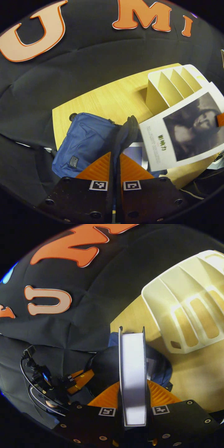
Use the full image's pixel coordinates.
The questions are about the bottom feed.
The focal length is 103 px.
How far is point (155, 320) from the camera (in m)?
0.293
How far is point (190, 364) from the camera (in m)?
0.333
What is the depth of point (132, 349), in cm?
11.9
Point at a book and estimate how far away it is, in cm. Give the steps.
Position in the image: (132, 373)
Edges: (119, 378), (146, 376)
Span in pixels = √((146 - 119)² + (378 - 376)²) = 27 px
Actual span ≈ 3.1 cm
Depth = focal length × actual span / span in pixels = 103 × 3.1 / 27 = 11.8 cm
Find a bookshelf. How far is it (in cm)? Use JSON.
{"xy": [203, 301], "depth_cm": 28.0}
